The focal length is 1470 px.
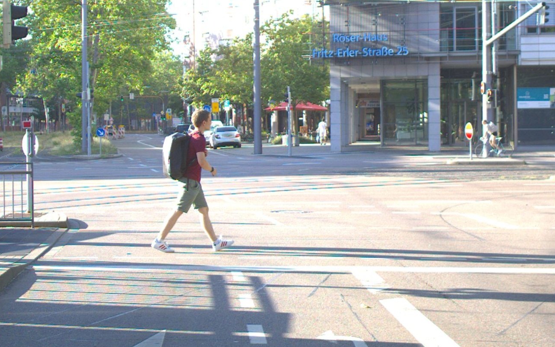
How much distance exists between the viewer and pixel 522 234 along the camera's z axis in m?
20.9

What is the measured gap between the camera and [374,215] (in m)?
25.1

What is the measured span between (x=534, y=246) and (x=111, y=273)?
6664 millimetres

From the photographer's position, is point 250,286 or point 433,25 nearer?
point 250,286

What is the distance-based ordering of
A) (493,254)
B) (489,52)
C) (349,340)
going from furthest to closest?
(489,52) > (493,254) > (349,340)

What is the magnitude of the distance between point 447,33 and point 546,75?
5.43 metres

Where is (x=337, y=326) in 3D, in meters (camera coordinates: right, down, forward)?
(0.46, 1.16, 11.28)

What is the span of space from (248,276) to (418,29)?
198 ft

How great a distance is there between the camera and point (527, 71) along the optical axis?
7496 cm

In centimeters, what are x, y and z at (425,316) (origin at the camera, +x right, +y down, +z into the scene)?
(119, 114, 1190)

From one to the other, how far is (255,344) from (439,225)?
43.0ft

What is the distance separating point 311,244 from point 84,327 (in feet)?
27.5

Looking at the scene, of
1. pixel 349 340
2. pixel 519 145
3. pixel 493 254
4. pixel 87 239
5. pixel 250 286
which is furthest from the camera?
pixel 519 145

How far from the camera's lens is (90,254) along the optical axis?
56.9 ft

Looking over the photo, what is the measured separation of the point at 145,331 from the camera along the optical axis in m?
10.8

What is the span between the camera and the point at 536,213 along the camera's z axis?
85.6ft

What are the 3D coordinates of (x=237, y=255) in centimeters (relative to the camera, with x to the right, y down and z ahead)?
(-48, 96, 1743)

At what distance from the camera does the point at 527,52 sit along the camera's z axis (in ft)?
243

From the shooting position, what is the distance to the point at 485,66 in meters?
79.9

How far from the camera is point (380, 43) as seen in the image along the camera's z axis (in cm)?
7616

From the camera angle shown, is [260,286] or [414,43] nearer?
[260,286]

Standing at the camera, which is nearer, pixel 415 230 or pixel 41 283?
pixel 41 283

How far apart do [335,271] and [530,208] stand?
12635 mm
